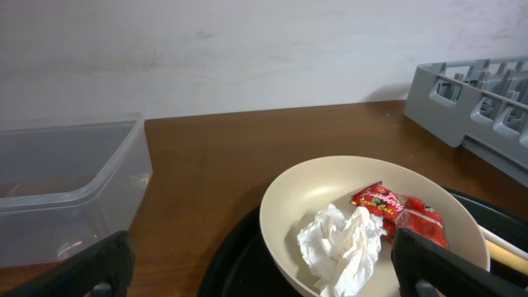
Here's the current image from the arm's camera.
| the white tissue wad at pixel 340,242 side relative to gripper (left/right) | Right. |
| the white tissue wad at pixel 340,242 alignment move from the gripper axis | 7 cm right and 11 cm down. |
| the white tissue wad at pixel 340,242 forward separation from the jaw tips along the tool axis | 11 cm. |
